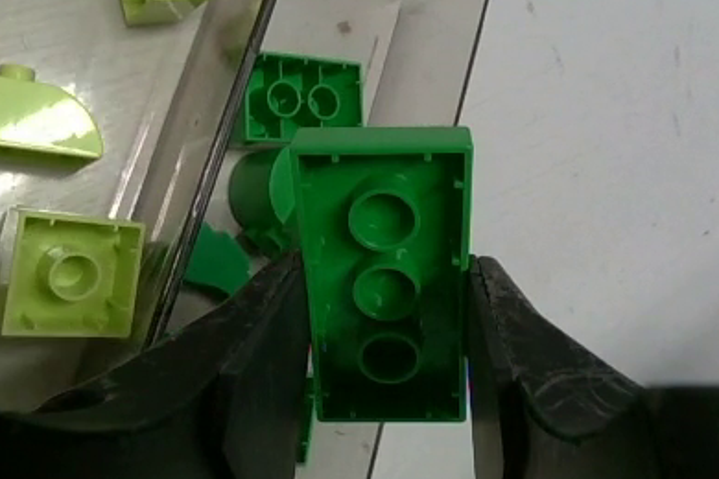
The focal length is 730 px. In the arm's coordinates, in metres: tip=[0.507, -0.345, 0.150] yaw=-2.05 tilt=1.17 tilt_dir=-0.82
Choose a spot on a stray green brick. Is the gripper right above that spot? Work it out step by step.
Stray green brick: pixel (218, 264)
Where the gripper would land: (389, 270)
Error right in the image ≈ 0.007 m (measured in the arm's xy plane; from this camera angle, the point appears left of the landing spot)
Error up in the image ≈ 0.007 m
Image right, in the arm's axes = (cos(yaw), sin(yaw)) = (cos(-2.05), sin(-2.05)) = (-0.461, -0.887)
Image up, in the arm's axes = (-sin(yaw), cos(yaw)) = (0.887, -0.461)
Move = error right × image right + error up × image up = 0.007 × (-0.461, -0.887) + 0.007 × (0.887, -0.461) = (0.003, -0.009) m
New position = tip + move = (0.507, -0.345) + (0.003, -0.009) = (0.510, -0.354) m
Length of the move = √(0.003² + (-0.009)²) = 0.009 m
Lined up (within 0.02 m)? 0.009 < 0.02, so yes
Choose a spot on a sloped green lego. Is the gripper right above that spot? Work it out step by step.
Sloped green lego: pixel (382, 192)
Where the gripper would land: (389, 270)
Error right in the image ≈ -0.015 m
Error up in the image ≈ 0.012 m
Image right, in the arm's axes = (cos(yaw), sin(yaw)) = (cos(-2.05), sin(-2.05)) = (-0.461, -0.887)
Image up, in the arm's axes = (-sin(yaw), cos(yaw)) = (0.887, -0.461)
Move = error right × image right + error up × image up = -0.015 × (-0.461, -0.887) + 0.012 × (0.887, -0.461) = (0.018, 0.008) m
New position = tip + move = (0.507, -0.345) + (0.018, 0.008) = (0.525, -0.337) m
Length of the move = √(0.018² + 0.008²) = 0.01970 m
Lined up (within 0.02 m)? 0.01970 < 0.02, so yes
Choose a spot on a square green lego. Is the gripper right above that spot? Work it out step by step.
Square green lego: pixel (70, 282)
Where the gripper would land: (389, 270)
Error right in the image ≈ -0.043 m
Error up in the image ≈ -0.001 m
Image right, in the arm's axes = (cos(yaw), sin(yaw)) = (cos(-2.05), sin(-2.05)) = (-0.461, -0.887)
Image up, in the arm's axes = (-sin(yaw), cos(yaw)) = (0.887, -0.461)
Move = error right × image right + error up × image up = -0.043 × (-0.461, -0.887) + (-0.001) × (0.887, -0.461) = (0.019, 0.039) m
New position = tip + move = (0.507, -0.345) + (0.019, 0.039) = (0.526, -0.306) m
Length of the move = √(0.019² + 0.039²) = 0.043 m
Lined up (within 0.02 m)? 0.043 ≥ 0.02, so no
